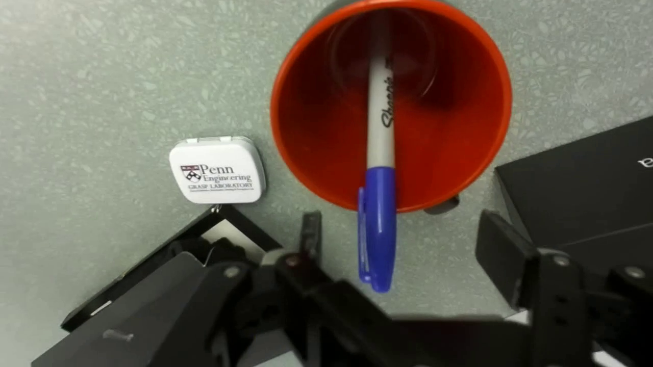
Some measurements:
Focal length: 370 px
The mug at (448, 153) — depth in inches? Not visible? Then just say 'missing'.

approximately 6.5 in

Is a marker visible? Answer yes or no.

yes

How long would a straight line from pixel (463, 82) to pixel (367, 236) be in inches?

approximately 3.2 in

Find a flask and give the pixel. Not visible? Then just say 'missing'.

missing

